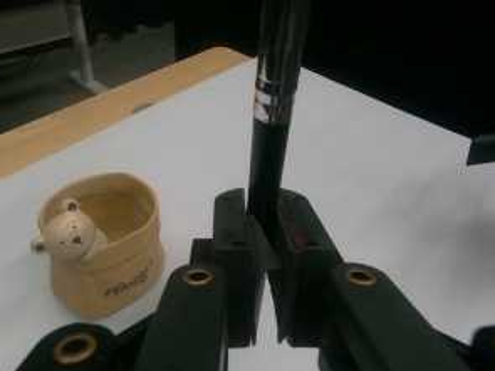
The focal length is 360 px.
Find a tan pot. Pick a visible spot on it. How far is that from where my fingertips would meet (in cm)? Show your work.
Where the fingertips would meet: at (255, 222), depth ~ 11.2 cm
Tan pot: at (101, 279), depth ~ 23.4 cm
Ahead = object depth - fingertip depth = 23.4 - 11.2 = 12.2 cm
Right of the fingertips ~ -8.7 cm
Down from the fingertips ~ 4.4 cm
Straight-line distance = sqrt(ahead**2 + right**2 + down**2) = sqrt(12.2**2 + (-8.7)**2 + 4.4**2) = 15.6 cm
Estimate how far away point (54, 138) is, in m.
0.439
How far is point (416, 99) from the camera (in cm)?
65.8
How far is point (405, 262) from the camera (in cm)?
33.0
